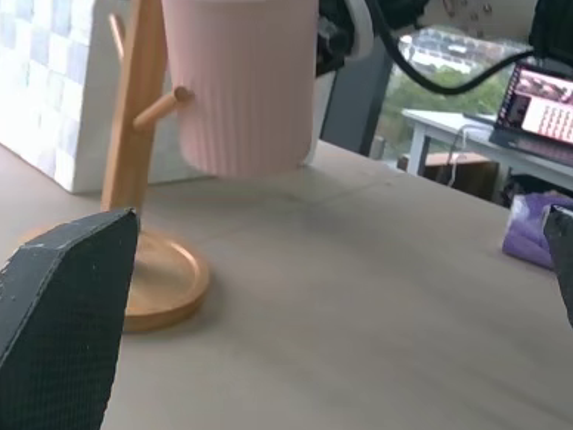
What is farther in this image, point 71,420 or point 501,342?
point 501,342

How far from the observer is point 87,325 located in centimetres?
7.9

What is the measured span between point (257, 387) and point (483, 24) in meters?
0.28

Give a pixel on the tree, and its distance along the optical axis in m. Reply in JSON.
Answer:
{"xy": [149, 27], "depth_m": 0.314}

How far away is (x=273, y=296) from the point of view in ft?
1.40

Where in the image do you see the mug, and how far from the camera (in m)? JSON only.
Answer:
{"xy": [247, 70], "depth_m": 0.295}

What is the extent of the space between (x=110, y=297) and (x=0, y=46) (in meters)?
0.56

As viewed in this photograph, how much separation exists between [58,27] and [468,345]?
0.41m

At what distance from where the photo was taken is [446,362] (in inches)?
15.29

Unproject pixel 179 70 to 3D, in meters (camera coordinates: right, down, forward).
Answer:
(-0.056, -0.077, 0.305)

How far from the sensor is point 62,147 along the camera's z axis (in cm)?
51.1

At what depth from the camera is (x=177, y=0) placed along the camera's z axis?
0.28 m

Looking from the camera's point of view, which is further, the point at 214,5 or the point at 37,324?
the point at 214,5

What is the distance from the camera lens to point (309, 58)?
12.32 inches

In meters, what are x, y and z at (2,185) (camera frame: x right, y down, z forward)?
(-0.243, -0.025, 0.495)

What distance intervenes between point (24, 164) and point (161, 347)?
1.003 feet

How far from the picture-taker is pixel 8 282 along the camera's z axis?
0.230 feet

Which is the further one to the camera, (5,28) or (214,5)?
(5,28)

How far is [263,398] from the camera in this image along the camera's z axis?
315mm
